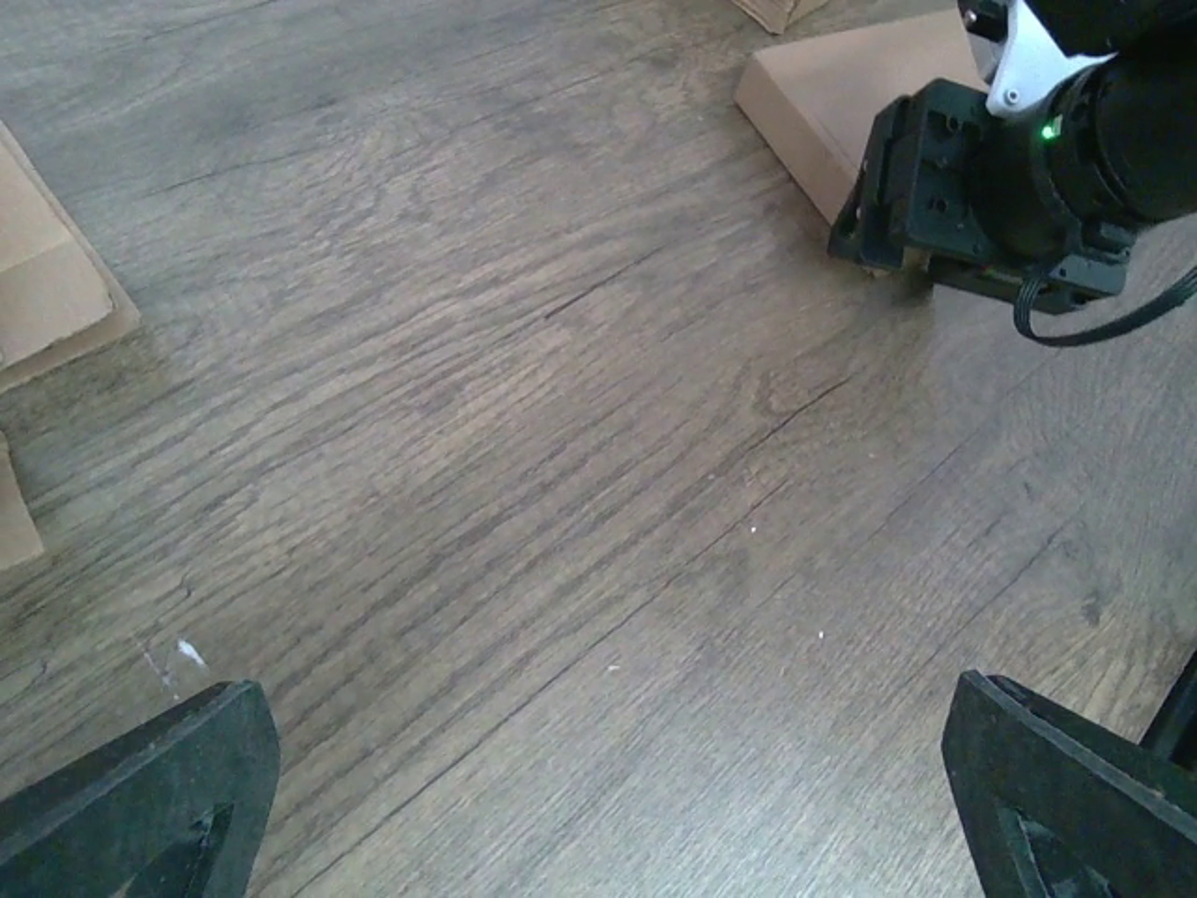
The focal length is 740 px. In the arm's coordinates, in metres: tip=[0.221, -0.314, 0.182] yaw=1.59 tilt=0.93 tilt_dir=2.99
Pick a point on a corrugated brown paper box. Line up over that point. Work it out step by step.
Corrugated brown paper box: at (64, 307)
Where the gripper would land: (497, 787)
Error right in the picture: about -0.166 m
Error up in the picture: about 0.153 m
Picture right, in the arm's axes = (cos(yaw), sin(yaw)) = (cos(1.59), sin(1.59)) = (-0.019, 1.000)
Picture up, in the arm's axes = (-sin(yaw), cos(yaw)) = (-1.000, -0.019)
Move = error right * picture right + error up * picture up = -0.166 * (-0.019, 1.000) + 0.153 * (-1.000, -0.019) = (-0.150, -0.169) m
Target = tip + move = (0.221, -0.314) + (-0.150, -0.169) = (0.071, -0.483) m
Length of the move = sqrt((-0.150)^2 + (-0.169)^2) = 0.226 m
Lined up already (within 0.02 m)? 0.226 >= 0.02, so no
